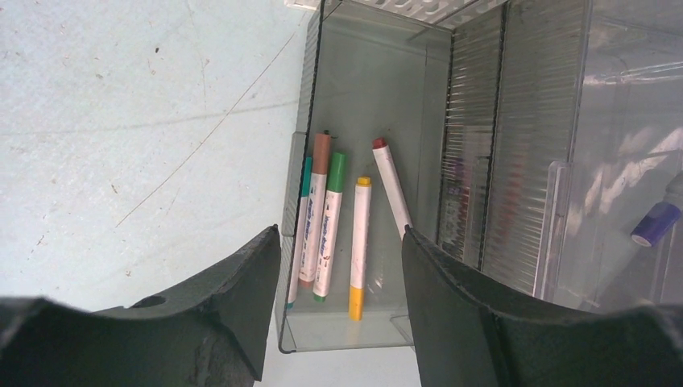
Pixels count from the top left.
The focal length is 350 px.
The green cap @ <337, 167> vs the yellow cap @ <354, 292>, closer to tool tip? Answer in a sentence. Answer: Of the green cap @ <337, 167> and the yellow cap @ <354, 292>, the one the claw is nearest to is the green cap.
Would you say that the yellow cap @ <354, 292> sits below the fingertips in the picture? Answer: Yes.
